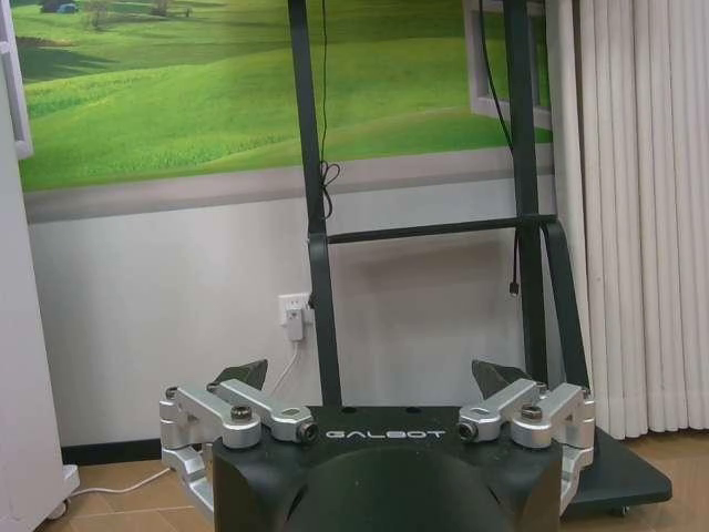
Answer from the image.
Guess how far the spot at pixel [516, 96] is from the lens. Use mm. Estimated at 1032 millimetres.
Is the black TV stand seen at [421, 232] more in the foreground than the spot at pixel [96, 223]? yes
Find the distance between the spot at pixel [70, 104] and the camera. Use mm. I'd estimate 1131 millimetres.
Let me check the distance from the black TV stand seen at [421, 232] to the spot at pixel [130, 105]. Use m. approx 0.846 metres
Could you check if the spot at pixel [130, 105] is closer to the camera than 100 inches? yes
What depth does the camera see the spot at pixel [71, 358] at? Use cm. I'd estimate 119.1 centimetres.
